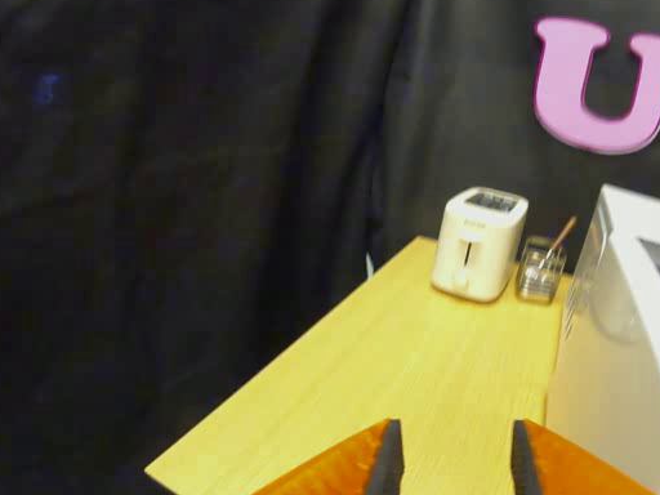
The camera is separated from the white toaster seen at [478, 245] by 59.9 cm.
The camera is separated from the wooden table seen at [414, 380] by 46.6 cm.
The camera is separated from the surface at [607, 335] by 25.7 cm.
